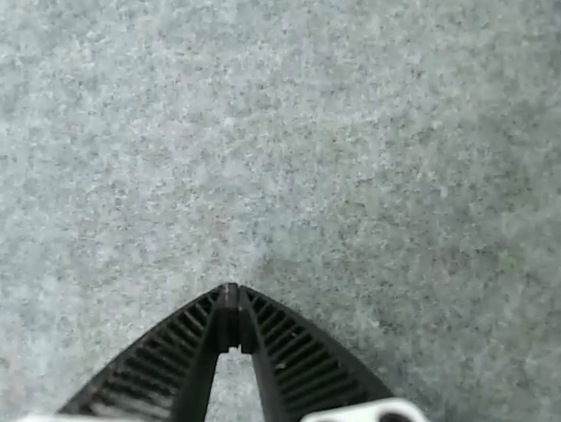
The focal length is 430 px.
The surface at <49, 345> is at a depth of 150mm.
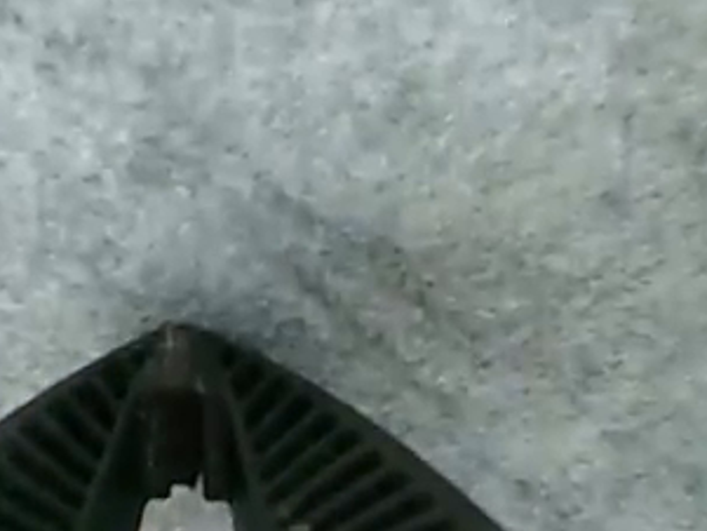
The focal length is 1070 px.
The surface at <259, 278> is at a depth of 116mm.
